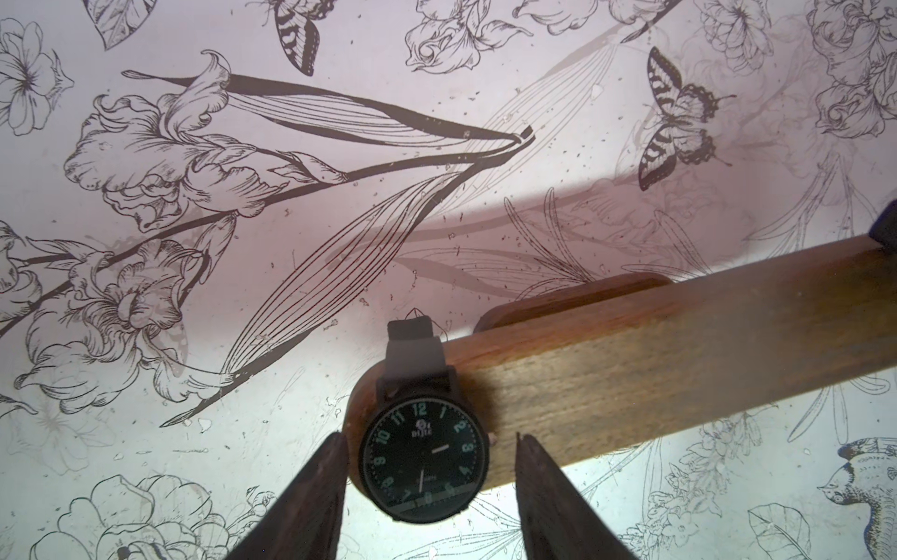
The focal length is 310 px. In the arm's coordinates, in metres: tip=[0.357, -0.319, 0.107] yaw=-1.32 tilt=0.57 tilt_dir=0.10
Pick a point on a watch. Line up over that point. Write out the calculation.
Watch: pixel (423, 454)
Going straight down, the gripper lands at: (434, 452)
Error right in the image ≈ -0.003 m
Error up in the image ≈ 0.001 m
Image right, in the arm's axes = (cos(yaw), sin(yaw)) = (cos(-1.32), sin(-1.32)) = (0.248, -0.969)
Image up, in the arm's axes = (-sin(yaw), cos(yaw)) = (0.969, 0.248)
Move = error right * image right + error up * image up = -0.003 * (0.248, -0.969) + 0.001 * (0.969, 0.248) = (0.000, 0.003) m
Goal = tip + move = (0.357, -0.319) + (0.000, 0.003) = (0.357, -0.316) m
Distance to move = sqrt(0.000^2 + 0.003^2) = 0.003 m
Lined up before the move (within 0.02 m)? 0.003 < 0.02, so yes
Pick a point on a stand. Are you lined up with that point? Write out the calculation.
Stand: pixel (631, 368)
Going straight down, the gripper lands at: (434, 452)
Error right in the image ≈ 0.071 m
Error up in the image ≈ 0.020 m
Image right, in the arm's axes = (cos(yaw), sin(yaw)) = (cos(-1.32), sin(-1.32)) = (0.248, -0.969)
Image up, in the arm's axes = (-sin(yaw), cos(yaw)) = (0.969, 0.248)
Move = error right * image right + error up * image up = 0.071 * (0.248, -0.969) + 0.020 * (0.969, 0.248) = (0.037, -0.064) m
Goal = tip + move = (0.357, -0.319) + (0.037, -0.064) = (0.394, -0.383) m
Distance to move = sqrt(0.037^2 + (-0.064)^2) = 0.074 m
Lined up (within 0.02 m)? 0.074 >= 0.02, so no
